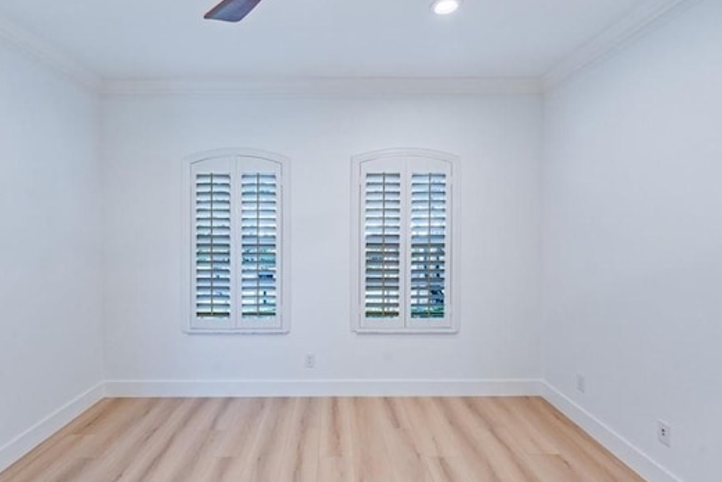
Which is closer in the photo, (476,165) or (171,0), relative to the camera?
(171,0)

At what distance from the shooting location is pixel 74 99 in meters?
2.95

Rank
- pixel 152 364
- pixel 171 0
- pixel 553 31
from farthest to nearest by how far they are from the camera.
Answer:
pixel 152 364 > pixel 553 31 > pixel 171 0

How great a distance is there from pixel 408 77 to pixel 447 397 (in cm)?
277

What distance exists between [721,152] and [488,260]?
5.81 ft

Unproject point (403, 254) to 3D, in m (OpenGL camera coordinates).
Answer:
(0.36, -0.12, -3.51)

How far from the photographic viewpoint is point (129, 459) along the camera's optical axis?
2.44m

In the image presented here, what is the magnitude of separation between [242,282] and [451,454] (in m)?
2.06

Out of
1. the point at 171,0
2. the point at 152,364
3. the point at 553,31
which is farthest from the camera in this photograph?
the point at 152,364

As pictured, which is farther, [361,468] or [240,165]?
[240,165]

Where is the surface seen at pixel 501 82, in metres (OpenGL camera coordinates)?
(1.20, 1.37, -3.51)

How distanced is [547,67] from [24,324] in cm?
426

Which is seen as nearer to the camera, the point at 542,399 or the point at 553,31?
the point at 553,31

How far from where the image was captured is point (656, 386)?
7.96ft

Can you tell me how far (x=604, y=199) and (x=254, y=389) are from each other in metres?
3.09

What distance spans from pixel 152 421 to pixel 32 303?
3.97 feet

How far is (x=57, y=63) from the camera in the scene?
2716 millimetres

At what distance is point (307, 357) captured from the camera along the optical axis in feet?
11.4

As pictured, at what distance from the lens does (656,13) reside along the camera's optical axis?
2382 millimetres

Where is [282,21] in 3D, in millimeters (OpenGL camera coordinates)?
(-487, 1348, -2383)

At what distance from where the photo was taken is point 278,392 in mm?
3456

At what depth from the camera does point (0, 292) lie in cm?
227

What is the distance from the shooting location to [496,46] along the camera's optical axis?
2.86 metres
